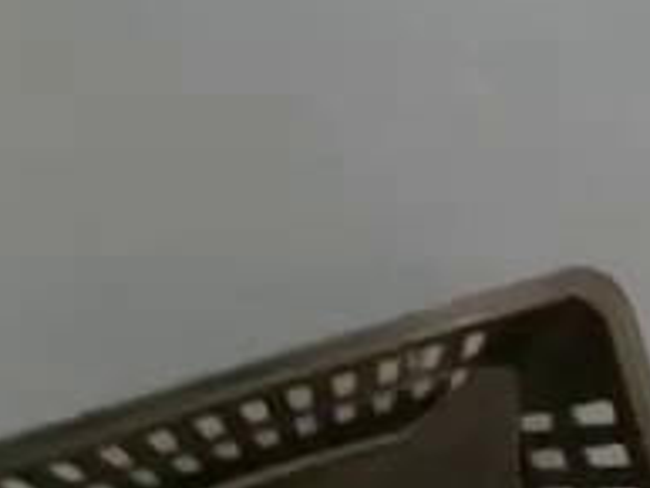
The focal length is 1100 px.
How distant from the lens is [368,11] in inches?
8.08

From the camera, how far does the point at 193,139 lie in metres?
0.200

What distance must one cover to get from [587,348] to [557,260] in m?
0.056

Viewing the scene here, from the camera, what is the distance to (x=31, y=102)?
0.201 m

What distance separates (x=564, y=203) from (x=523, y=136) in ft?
0.048

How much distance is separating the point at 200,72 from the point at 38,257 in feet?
0.140

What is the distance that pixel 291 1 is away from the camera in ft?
0.674

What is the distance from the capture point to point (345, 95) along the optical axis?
0.663 ft

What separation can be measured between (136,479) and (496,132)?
0.087 metres

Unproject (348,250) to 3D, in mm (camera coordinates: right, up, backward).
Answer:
(5, -1, -197)

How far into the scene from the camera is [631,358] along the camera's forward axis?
136 mm

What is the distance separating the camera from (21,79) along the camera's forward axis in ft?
0.662

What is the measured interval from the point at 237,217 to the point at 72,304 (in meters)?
0.031

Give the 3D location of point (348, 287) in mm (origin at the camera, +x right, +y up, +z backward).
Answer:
(5, -8, -196)

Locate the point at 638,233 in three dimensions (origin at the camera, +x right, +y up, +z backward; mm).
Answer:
(59, 2, -198)

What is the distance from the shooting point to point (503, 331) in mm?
143

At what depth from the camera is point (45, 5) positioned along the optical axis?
0.671 feet
